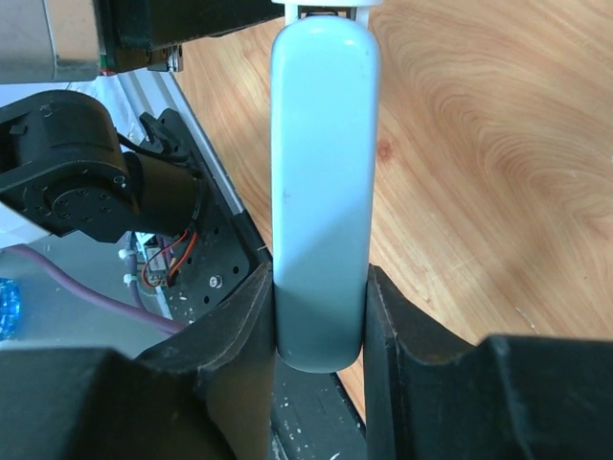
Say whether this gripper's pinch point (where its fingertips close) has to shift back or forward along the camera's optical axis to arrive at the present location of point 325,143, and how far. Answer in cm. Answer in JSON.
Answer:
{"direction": "back", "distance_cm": 4.3}

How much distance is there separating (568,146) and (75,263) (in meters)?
0.499

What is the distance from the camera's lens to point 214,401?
0.208 feet

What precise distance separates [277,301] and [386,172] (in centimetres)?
16.7

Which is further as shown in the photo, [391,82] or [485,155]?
[391,82]

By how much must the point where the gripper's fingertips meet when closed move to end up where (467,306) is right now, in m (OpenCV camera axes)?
(0.092, 0.026, 0.078)

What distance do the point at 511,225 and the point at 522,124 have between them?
5.6 cm

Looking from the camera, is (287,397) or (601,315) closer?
(601,315)

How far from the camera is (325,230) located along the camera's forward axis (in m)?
0.114

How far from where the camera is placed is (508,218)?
220 mm

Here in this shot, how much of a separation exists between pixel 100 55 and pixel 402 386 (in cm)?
12.8

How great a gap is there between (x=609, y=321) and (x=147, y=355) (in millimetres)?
207

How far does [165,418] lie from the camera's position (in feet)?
0.172

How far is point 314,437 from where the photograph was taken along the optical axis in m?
0.273

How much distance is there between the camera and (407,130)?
0.857 feet

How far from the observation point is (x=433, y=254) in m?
0.242

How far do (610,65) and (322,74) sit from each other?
7.21 inches

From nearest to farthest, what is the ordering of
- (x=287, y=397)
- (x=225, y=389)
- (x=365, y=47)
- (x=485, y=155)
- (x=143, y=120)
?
(x=225, y=389)
(x=365, y=47)
(x=485, y=155)
(x=287, y=397)
(x=143, y=120)

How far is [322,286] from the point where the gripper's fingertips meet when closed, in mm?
31

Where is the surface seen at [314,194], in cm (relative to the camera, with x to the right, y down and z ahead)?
(0.2, -1.0, 11.1)

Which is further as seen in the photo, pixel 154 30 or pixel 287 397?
pixel 287 397

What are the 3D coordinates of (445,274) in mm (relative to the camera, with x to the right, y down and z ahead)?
(81, 26, 237)

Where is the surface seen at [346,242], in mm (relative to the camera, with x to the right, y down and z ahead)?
(11, 4, 115)

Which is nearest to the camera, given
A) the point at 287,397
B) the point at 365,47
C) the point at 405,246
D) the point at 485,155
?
the point at 365,47

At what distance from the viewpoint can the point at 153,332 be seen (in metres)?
0.386

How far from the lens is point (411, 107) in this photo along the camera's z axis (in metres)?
0.261

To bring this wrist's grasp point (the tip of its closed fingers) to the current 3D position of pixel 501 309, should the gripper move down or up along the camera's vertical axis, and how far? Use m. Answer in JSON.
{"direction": "down", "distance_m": 0.025}
